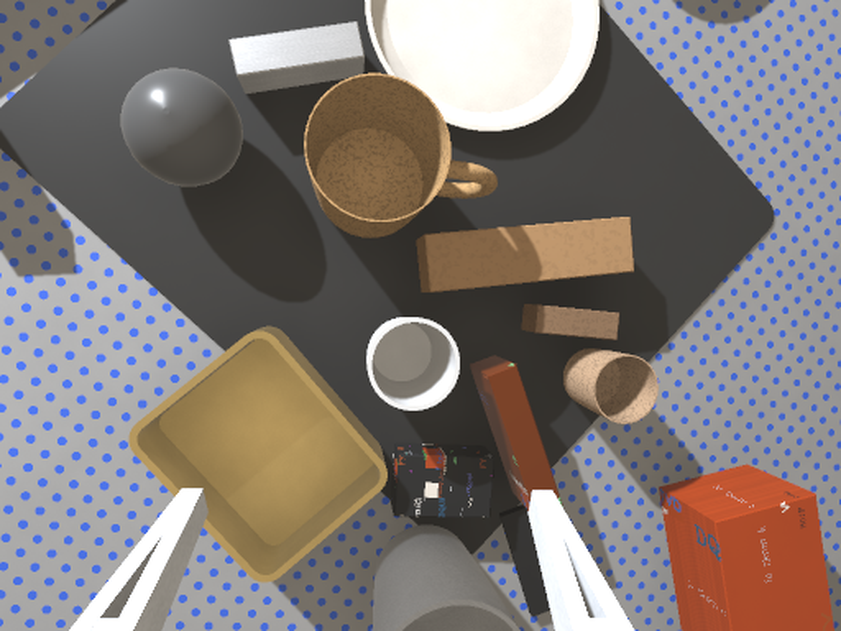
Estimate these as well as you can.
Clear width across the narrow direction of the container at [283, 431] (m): 0.098
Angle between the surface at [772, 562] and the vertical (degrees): 90
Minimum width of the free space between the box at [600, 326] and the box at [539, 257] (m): 0.016
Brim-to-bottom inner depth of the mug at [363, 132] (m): 0.089
